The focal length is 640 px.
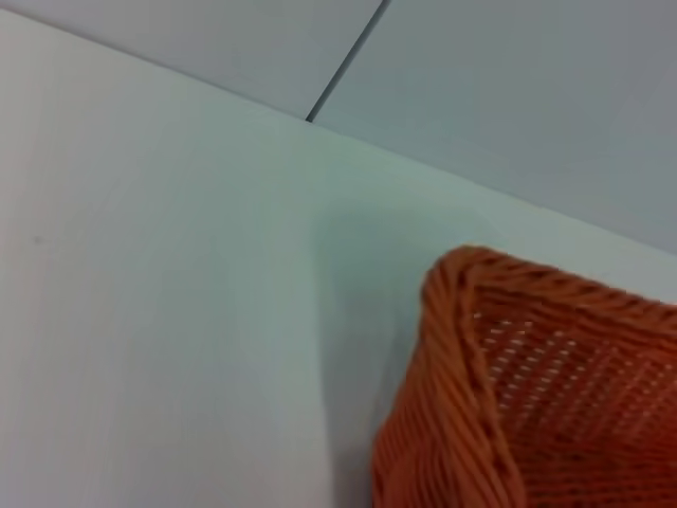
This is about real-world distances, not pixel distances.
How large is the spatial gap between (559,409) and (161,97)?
28.2 cm

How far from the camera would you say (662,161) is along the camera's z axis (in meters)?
0.46

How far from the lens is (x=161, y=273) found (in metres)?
0.30

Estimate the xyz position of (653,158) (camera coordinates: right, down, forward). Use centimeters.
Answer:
(22.5, -6.9, 45.5)

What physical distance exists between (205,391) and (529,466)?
0.585 feet

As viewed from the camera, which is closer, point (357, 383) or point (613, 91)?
point (357, 383)

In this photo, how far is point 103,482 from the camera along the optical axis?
0.24m

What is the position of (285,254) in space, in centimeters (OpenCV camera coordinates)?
(-2.5, -0.1, 35.0)

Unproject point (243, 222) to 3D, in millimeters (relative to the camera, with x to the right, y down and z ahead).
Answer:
(-47, -18, 348)

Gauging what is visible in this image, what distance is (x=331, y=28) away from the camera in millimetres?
357

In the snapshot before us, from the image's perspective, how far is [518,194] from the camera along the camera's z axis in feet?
1.60

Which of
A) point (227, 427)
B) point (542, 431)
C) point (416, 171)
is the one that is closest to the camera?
point (227, 427)

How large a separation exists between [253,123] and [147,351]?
17.1cm

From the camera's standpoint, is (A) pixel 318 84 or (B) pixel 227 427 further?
(A) pixel 318 84

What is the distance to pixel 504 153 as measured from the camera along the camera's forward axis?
453mm

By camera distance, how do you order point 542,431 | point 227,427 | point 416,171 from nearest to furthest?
point 227,427 < point 542,431 < point 416,171

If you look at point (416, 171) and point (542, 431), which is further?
point (416, 171)

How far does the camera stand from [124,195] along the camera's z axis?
0.32m

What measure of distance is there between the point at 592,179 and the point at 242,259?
281 mm

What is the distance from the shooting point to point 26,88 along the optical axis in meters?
0.33

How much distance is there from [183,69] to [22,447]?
23.1 centimetres

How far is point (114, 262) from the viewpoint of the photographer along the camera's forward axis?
296 millimetres

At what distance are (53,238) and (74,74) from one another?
107mm
